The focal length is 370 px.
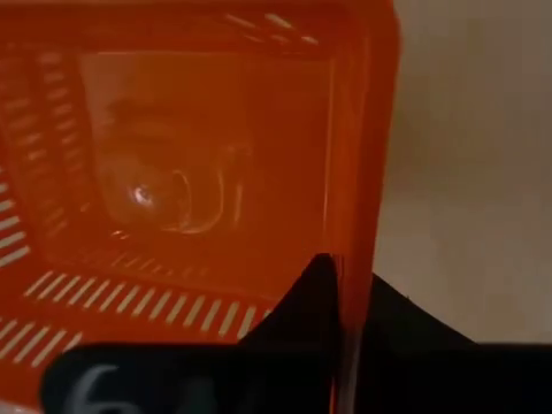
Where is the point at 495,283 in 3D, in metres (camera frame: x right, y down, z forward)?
(0.084, 0.029, 0.136)

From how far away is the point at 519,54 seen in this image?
10.8 cm

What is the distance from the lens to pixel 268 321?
6.8 cm

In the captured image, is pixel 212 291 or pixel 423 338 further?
pixel 212 291

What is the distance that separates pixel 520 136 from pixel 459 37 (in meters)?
0.038

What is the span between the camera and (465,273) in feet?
0.451

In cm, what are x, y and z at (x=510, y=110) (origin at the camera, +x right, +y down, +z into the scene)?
(7.6, -3.1, 11.4)

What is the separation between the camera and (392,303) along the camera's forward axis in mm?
72

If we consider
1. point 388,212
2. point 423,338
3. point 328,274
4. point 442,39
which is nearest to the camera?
point 423,338

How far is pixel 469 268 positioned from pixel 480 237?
13 mm

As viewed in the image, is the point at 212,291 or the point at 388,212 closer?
the point at 388,212

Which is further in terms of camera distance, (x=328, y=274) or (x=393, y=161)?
(x=393, y=161)

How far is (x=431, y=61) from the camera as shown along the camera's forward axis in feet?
0.378

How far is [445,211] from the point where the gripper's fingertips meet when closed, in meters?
0.053

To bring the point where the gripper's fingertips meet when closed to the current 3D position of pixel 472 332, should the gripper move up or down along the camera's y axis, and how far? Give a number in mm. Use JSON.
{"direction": "down", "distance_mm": 32}

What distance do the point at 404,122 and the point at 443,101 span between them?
0.014 m

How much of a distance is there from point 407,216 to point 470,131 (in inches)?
1.45

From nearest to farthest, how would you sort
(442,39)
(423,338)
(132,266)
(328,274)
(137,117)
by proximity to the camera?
(423,338), (328,274), (442,39), (137,117), (132,266)

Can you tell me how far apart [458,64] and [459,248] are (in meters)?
0.065

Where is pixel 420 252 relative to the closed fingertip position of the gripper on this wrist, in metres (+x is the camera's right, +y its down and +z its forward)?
(0.037, -0.003, 0.031)

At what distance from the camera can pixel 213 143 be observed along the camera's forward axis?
6.47 inches

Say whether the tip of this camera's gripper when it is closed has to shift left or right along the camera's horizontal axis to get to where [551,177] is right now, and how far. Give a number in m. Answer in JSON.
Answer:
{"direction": "right", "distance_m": 0.075}

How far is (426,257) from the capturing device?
0.139 m

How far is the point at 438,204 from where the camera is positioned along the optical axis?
0.131m

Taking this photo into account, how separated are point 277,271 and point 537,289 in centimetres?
10.8

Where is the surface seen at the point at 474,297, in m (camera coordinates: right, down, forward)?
(0.078, 0.036, 0.140)

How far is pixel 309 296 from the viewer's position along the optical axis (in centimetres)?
7.8
